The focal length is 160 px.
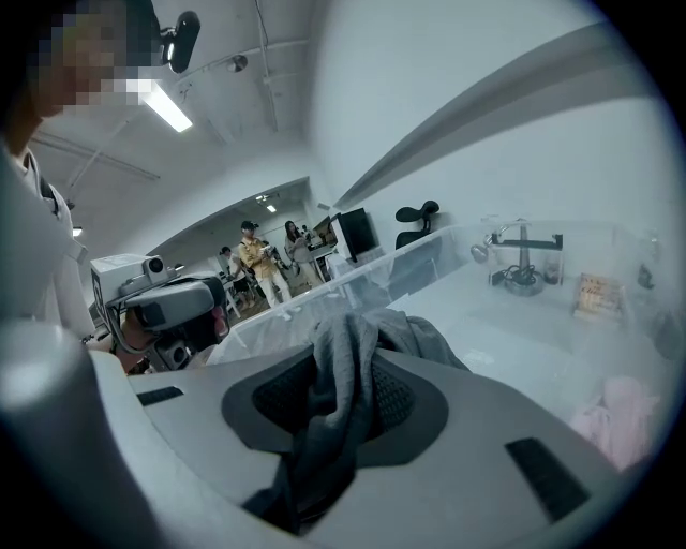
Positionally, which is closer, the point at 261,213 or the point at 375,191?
the point at 375,191

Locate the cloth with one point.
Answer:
(413, 335)

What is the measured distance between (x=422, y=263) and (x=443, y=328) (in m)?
0.23

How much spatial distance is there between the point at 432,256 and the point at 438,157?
2.400 feet

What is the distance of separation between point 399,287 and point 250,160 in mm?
3170

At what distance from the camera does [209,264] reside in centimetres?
426.0

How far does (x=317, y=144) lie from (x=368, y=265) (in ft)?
8.10

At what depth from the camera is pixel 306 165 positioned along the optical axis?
2513 mm

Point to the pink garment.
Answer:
(615, 413)

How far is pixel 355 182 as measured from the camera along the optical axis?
1.49 meters

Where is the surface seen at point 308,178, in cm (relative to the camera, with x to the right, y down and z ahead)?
(-54.3, -165.9, 265.2)

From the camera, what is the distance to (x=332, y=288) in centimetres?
31.9

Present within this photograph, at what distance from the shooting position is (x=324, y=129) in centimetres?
154.2

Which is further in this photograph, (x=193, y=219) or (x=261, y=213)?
(x=261, y=213)

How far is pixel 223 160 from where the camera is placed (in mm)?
2126

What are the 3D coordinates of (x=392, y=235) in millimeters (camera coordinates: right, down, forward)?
(546, -358, 1560)

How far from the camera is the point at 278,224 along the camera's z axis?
4.76 meters

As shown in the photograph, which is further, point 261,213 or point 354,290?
point 261,213

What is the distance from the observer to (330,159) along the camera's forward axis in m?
1.80
